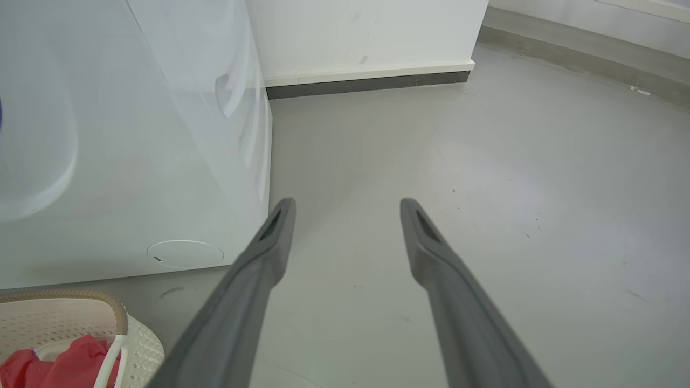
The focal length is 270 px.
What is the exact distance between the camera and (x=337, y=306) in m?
0.473

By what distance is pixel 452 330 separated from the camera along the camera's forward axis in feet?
0.221

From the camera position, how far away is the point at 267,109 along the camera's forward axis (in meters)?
0.764

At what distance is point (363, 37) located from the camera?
0.774 metres

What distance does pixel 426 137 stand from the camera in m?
0.757

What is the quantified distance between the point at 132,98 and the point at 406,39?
77.2 centimetres

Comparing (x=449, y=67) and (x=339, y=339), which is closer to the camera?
(x=339, y=339)

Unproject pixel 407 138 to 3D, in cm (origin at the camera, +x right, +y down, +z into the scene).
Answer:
(18.4, -14.8, 75.4)

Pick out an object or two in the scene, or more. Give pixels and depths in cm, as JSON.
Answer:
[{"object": "basket", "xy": [137, 345], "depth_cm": 32.8}, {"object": "dark skirting", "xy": [366, 84], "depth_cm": 88.1}]

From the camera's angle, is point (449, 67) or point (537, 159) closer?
point (537, 159)

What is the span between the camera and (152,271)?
0.469 m

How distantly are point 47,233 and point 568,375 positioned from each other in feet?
2.612

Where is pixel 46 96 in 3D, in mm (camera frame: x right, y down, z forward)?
(-269, -85, 228)

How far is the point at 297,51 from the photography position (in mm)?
786

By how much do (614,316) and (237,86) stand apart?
77.9cm

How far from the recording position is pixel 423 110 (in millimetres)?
836

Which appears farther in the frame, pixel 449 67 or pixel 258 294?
pixel 449 67

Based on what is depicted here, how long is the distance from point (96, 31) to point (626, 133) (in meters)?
1.195
